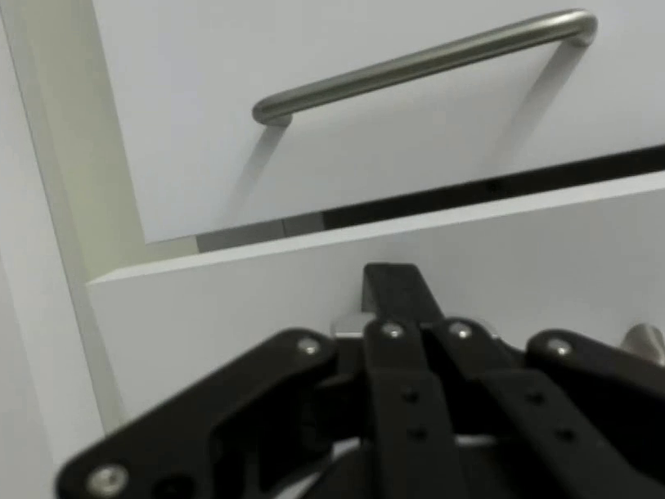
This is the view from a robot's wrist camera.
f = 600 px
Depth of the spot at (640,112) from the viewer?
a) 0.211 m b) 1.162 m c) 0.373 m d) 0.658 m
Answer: a
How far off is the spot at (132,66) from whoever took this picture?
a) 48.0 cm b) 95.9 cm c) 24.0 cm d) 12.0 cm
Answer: c
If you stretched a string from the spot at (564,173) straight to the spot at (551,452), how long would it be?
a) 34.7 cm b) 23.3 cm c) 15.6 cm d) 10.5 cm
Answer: c
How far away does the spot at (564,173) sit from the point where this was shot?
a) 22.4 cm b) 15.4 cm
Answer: a
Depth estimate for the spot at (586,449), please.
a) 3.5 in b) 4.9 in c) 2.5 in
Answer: a
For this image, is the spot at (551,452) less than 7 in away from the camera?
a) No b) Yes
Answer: b
